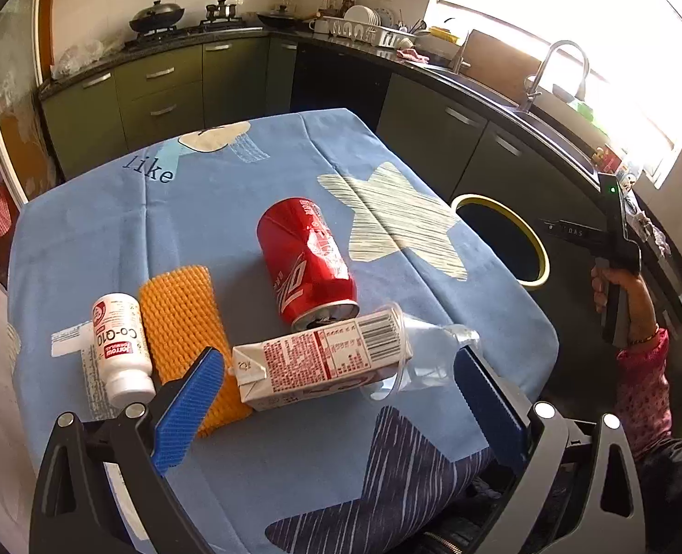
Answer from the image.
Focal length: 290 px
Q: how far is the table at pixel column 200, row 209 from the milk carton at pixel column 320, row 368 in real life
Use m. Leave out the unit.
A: 0.25
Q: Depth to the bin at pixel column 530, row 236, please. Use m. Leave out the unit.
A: 0.50
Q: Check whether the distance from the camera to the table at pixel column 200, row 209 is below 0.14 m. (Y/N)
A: N
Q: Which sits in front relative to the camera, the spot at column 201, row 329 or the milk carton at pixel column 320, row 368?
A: milk carton at pixel column 320, row 368
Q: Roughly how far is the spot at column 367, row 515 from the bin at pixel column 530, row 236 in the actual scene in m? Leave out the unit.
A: 0.57
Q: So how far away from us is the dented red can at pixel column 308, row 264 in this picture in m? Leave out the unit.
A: 0.20
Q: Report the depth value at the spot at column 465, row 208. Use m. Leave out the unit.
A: 0.53
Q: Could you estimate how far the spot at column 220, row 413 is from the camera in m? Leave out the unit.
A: 0.16
